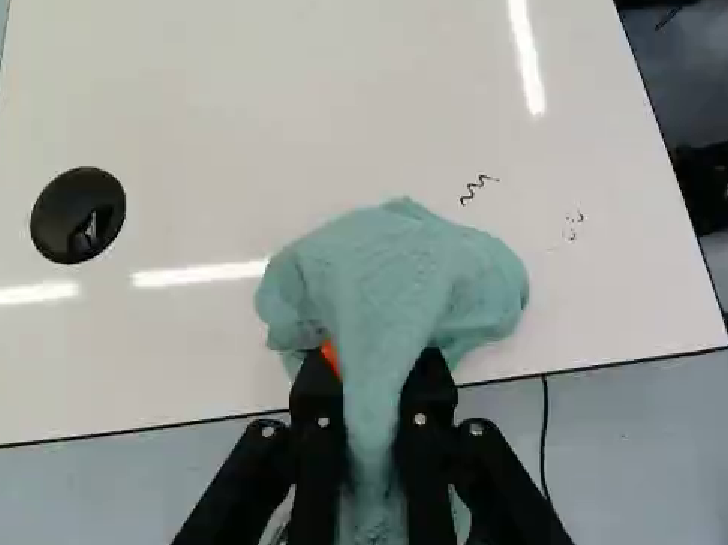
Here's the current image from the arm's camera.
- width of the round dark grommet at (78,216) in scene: 0.077 m
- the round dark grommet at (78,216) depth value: 0.298 m
